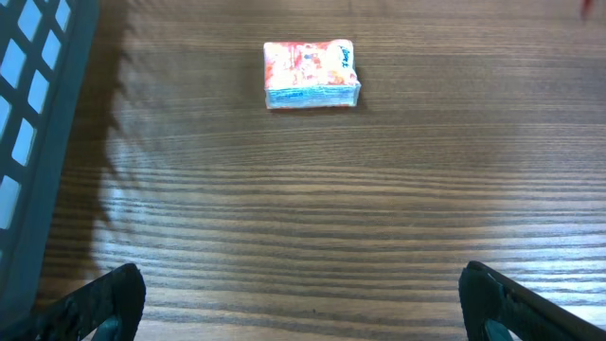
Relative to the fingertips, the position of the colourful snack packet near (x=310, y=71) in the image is higher.
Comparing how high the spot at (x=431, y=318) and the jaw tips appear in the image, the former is lower.
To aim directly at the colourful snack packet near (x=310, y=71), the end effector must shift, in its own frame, up.
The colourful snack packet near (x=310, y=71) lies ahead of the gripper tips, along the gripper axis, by 176 mm.
